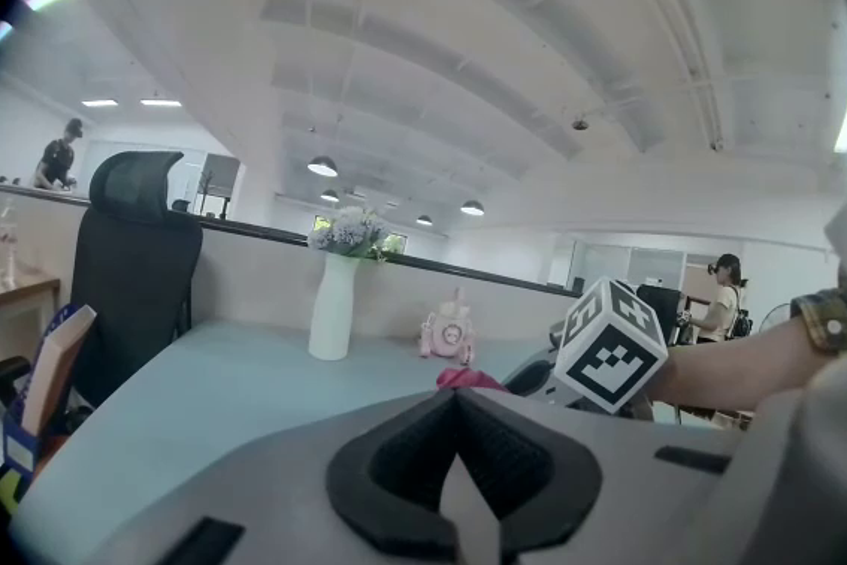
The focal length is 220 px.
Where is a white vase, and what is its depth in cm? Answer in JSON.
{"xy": [330, 331], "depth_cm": 45.1}
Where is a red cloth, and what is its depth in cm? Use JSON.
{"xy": [453, 378], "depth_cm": 22.5}
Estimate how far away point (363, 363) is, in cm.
47.4
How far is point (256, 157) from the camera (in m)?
3.31
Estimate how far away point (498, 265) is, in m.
4.98
